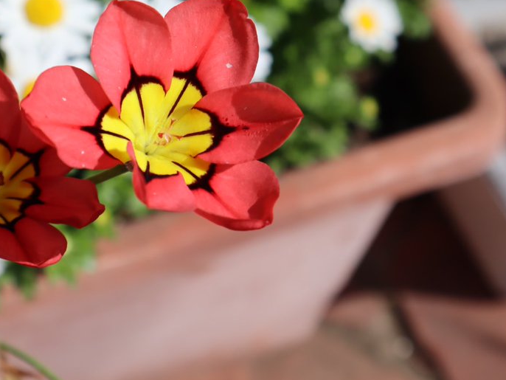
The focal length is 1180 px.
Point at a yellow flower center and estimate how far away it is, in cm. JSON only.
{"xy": [161, 130], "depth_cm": 22.8}
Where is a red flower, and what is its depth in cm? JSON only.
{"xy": [173, 110], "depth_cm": 22.7}
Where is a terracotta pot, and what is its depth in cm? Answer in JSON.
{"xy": [201, 264], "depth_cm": 37.2}
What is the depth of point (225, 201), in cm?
21.1
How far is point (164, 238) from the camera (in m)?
0.342
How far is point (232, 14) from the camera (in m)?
0.216
